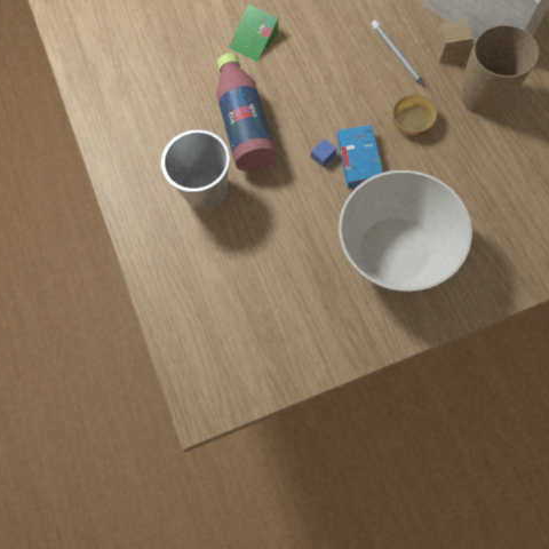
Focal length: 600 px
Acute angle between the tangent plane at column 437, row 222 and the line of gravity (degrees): 26
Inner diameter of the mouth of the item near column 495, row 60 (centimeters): 7
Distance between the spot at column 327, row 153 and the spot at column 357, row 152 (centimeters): 4
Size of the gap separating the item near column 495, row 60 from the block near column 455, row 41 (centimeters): 3
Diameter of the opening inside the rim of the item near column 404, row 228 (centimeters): 14
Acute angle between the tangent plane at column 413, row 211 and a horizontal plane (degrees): 63
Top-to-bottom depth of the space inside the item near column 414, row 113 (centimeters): 2
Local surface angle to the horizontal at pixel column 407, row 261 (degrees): 0
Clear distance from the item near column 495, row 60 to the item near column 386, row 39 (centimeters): 5
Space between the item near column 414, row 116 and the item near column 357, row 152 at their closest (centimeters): 3
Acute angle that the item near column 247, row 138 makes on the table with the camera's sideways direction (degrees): 75
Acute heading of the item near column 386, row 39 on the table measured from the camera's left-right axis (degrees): 60
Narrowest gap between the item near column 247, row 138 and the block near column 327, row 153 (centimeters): 5
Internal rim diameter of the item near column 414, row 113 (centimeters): 5
